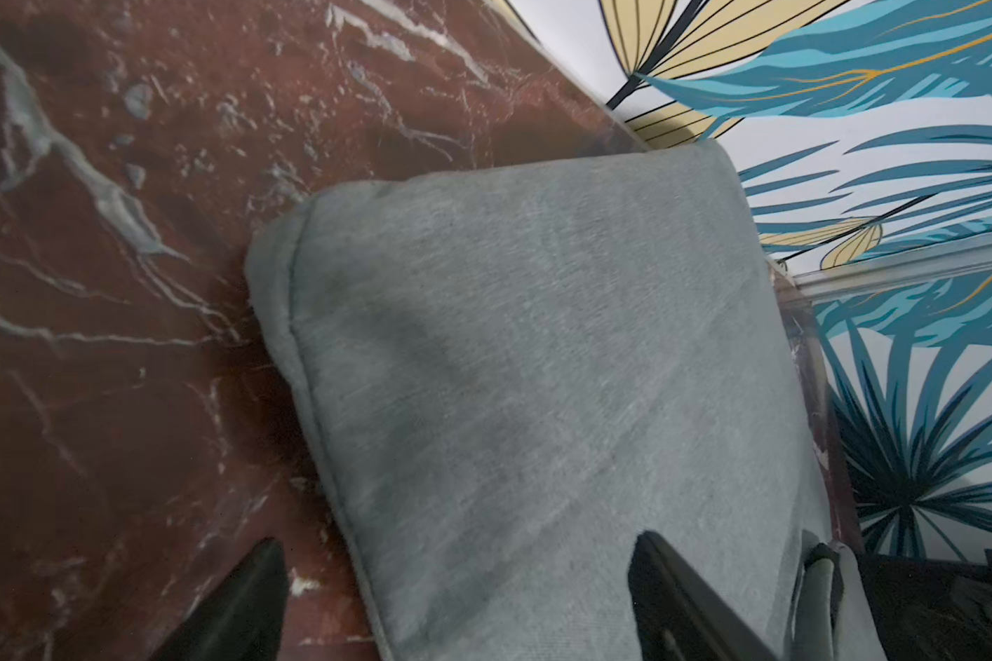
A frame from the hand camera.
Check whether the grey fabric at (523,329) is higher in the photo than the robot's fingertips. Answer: Yes
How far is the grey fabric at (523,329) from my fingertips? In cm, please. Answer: About 6.3 centimetres
